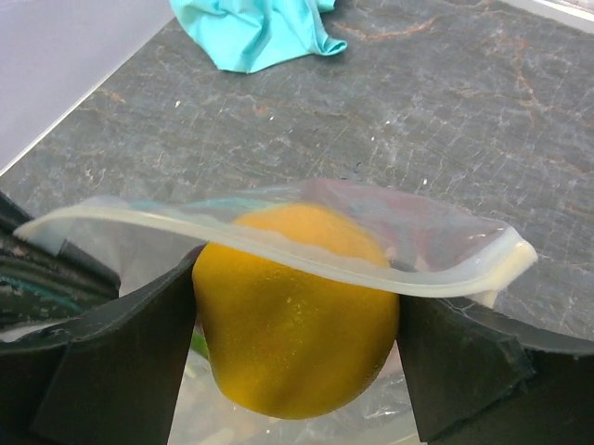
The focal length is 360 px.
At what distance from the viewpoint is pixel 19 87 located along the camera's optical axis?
20.81 inches

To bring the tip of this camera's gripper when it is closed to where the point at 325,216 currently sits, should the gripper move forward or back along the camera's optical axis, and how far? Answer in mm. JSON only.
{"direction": "back", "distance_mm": 21}

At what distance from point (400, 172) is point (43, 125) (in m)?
0.534

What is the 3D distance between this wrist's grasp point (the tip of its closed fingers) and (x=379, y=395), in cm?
19.3

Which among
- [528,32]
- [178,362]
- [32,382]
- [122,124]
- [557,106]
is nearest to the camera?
[32,382]

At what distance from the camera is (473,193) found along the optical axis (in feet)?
1.066

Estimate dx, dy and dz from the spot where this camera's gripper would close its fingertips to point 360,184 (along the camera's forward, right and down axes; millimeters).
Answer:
(209, 65, -56)

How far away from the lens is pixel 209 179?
41.3 cm

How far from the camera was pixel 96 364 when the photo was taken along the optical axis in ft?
0.230

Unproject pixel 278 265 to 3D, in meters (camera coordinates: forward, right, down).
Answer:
(0.117, -0.006, 0.013)

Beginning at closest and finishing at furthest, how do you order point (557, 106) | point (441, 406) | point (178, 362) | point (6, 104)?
point (441, 406) → point (178, 362) → point (557, 106) → point (6, 104)

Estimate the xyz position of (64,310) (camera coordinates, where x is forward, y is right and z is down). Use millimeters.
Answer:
(117, -76, 28)

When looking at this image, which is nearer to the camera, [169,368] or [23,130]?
[169,368]

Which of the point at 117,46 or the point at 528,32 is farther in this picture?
the point at 117,46

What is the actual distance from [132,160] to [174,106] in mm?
90

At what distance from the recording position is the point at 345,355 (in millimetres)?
115

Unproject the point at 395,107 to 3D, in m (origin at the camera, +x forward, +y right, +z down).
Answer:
(0.381, 0.105, -0.123)

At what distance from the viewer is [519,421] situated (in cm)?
6.3

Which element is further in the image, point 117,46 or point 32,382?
point 117,46

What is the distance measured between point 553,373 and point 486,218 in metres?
0.294

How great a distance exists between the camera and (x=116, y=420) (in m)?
0.079

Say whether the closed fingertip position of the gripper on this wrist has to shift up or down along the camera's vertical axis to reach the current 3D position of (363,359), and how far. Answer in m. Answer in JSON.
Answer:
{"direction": "down", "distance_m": 0.027}

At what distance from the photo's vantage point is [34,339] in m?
0.070

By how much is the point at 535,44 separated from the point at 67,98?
2.046ft

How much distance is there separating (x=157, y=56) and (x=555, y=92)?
502mm

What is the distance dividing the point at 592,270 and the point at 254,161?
32.2cm

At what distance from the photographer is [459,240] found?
30.9 cm
